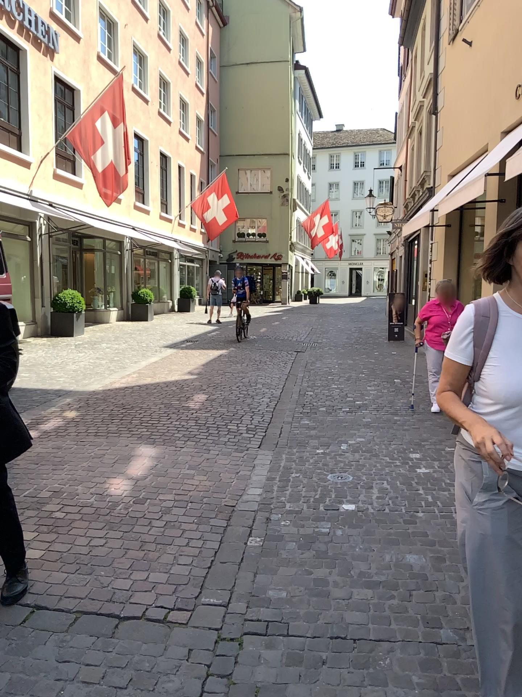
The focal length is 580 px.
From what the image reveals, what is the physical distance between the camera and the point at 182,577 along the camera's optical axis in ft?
9.77

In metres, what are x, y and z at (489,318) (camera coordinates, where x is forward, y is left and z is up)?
(1.77, -0.70, 0.09)

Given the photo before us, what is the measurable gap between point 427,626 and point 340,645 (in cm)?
41

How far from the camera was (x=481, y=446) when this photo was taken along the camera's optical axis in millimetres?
1654

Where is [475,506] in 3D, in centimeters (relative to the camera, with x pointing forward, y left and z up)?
(177, -65, -49)

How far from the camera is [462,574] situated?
2.95 metres

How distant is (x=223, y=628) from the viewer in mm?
2561

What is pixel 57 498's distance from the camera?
12.8 feet

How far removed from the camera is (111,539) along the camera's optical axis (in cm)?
336

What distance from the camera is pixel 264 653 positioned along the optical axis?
240 centimetres

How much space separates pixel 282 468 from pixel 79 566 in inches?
79.2

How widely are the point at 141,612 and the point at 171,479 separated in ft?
5.73

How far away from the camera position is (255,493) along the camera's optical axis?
4.18m

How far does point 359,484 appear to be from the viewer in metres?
4.30

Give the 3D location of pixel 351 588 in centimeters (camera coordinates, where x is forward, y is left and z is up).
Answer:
(288, -44, -120)

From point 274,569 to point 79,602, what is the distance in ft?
3.26
